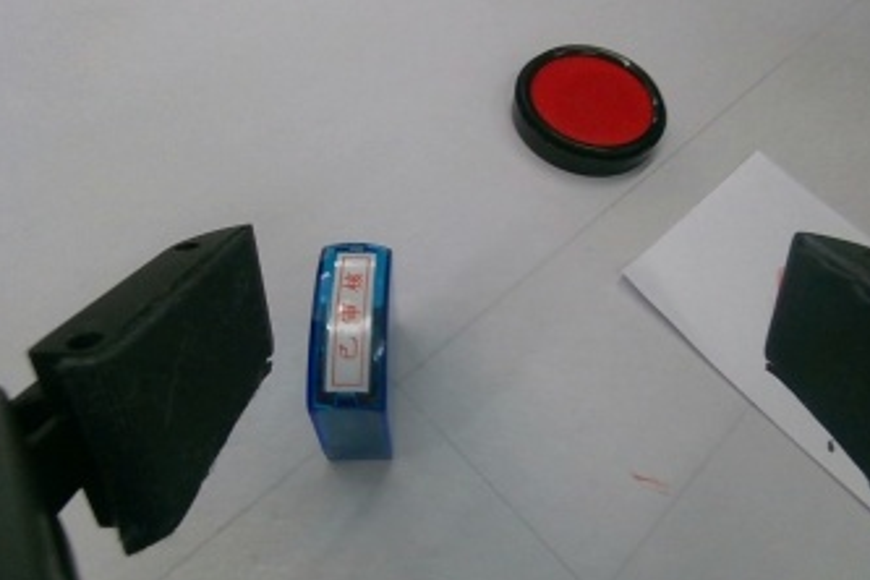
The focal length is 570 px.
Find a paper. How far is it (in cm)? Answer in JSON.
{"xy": [706, 275], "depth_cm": 23.0}
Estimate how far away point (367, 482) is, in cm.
17.8
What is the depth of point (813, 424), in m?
0.206
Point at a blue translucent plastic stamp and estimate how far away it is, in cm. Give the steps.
Location: (348, 340)
Edges: (309, 351), (385, 351)
Size in pixels = 385 - 309 = 76 px
Actual size: about 1.9 cm
Depth = focal length * actual size / size in pixels = 570 * 1.9 / 76 = 14.2 cm
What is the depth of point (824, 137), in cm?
27.6
